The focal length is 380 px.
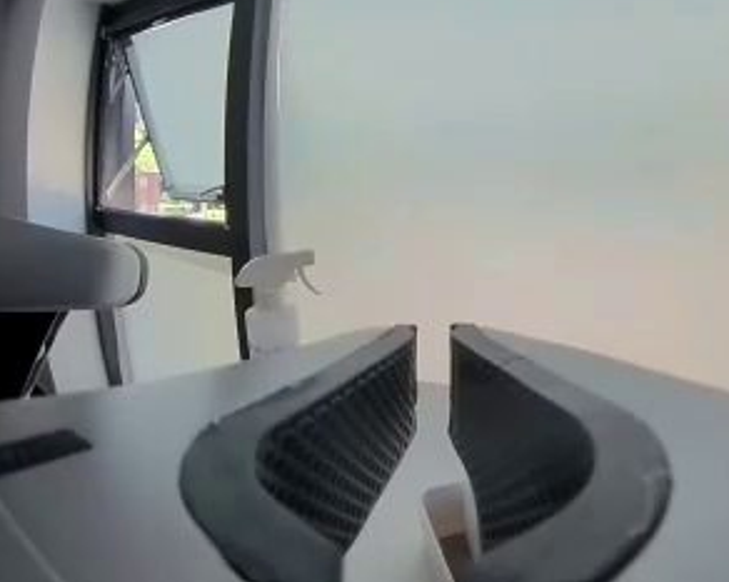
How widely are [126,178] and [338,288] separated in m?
1.132

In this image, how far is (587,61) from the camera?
0.589 meters

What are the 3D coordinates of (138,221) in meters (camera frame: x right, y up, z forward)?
(-0.810, 0.199, 1.290)

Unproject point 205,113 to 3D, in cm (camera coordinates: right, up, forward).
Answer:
(-58.2, 57.8, 120.8)

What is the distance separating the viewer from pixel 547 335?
82.2cm

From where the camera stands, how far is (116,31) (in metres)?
1.151

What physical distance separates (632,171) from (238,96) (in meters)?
0.991

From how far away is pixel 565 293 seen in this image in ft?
2.538

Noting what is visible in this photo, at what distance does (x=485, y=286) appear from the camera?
85.2 cm

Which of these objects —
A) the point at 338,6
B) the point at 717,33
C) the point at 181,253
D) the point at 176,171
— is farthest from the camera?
the point at 176,171

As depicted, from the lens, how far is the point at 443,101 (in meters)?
0.762

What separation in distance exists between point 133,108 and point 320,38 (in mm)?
1033

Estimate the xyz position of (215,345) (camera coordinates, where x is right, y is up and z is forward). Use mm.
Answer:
(-491, -196, 1311)

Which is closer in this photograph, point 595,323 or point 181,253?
point 595,323

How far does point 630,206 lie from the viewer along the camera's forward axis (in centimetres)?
65.1

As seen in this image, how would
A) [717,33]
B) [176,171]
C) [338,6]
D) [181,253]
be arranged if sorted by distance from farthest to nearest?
[176,171] > [181,253] > [338,6] > [717,33]

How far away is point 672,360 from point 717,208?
0.356 metres

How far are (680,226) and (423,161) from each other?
594mm

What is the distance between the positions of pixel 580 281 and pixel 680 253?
0.740 ft

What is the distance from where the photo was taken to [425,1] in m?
0.700

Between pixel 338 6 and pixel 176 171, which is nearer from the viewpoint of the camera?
pixel 338 6

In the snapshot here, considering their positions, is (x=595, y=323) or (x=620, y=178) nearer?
(x=620, y=178)

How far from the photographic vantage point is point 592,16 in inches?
21.56
